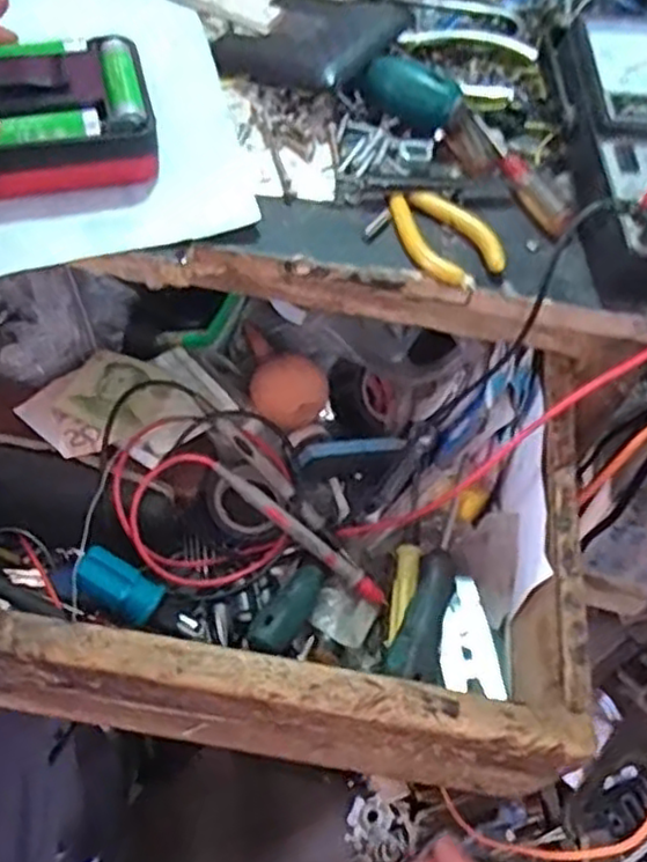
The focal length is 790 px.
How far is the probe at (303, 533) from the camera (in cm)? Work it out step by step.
Edges: (216, 463), (383, 602)
Actual size: about 12.9 cm
Size in pixels = sqrt((383 - 216)^2 + (602 - 463)^2) = 217 px
Distance = focal length * actual size / size in pixels = 790 * 12.9 / 217 = 47.0 cm
